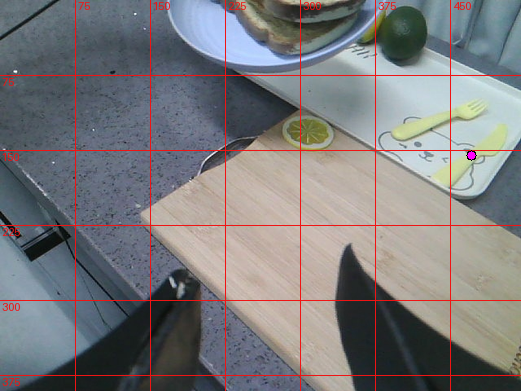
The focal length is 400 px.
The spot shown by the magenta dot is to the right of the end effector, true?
yep
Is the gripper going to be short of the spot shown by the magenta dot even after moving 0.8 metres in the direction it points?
nope
